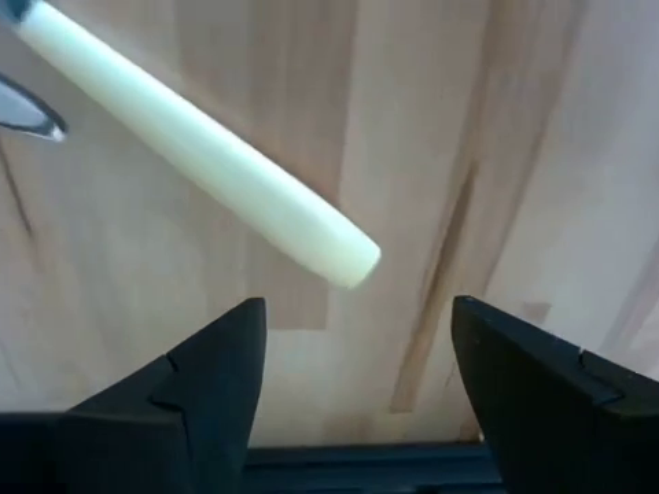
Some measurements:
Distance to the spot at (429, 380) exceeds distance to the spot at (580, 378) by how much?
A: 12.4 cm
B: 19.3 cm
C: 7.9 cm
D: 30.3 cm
A
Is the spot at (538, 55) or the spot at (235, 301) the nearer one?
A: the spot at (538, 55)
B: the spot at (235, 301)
A
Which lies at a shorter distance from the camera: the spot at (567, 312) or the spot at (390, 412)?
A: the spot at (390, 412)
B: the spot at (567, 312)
B
